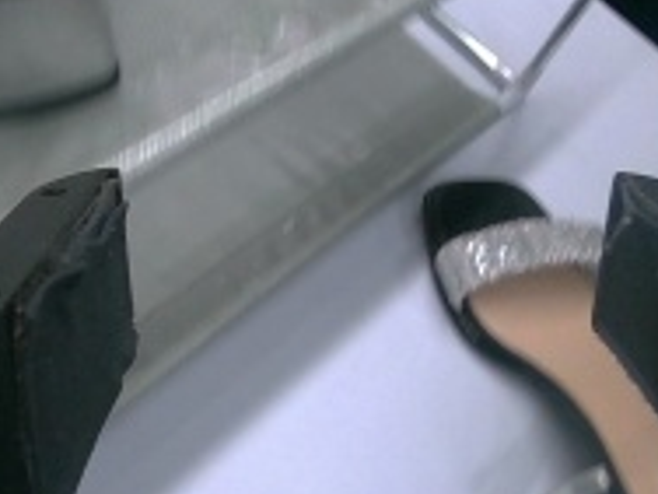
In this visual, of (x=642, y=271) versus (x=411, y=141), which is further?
(x=411, y=141)

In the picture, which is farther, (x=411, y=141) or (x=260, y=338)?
(x=411, y=141)

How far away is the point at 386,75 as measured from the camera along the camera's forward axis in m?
0.477

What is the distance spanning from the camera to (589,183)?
0.483 metres

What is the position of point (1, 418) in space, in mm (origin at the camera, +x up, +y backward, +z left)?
(-17, -73, 32)

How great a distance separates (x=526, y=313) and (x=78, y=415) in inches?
13.40

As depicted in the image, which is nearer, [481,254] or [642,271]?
[642,271]

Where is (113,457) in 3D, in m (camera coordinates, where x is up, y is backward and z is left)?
(-0.091, -0.328, 0.093)

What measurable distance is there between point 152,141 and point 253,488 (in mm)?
193

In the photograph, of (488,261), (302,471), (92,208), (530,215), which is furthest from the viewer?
(530,215)

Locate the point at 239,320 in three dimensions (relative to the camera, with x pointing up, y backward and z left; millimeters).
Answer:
(-36, -375, 44)

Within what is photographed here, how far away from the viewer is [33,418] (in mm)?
75

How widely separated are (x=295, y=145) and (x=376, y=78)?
0.079 m

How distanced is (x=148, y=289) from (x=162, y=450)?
77 mm

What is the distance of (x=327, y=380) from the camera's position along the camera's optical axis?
14.64 inches

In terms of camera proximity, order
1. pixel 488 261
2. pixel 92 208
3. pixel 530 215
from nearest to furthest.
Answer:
pixel 92 208 < pixel 488 261 < pixel 530 215

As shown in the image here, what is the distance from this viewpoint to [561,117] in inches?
19.89

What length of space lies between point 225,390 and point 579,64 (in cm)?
34.8

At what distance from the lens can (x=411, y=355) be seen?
0.390 metres

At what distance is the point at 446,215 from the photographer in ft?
1.368

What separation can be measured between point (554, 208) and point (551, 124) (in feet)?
0.219

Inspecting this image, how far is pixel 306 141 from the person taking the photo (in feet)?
1.428

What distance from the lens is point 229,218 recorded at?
1.303 ft
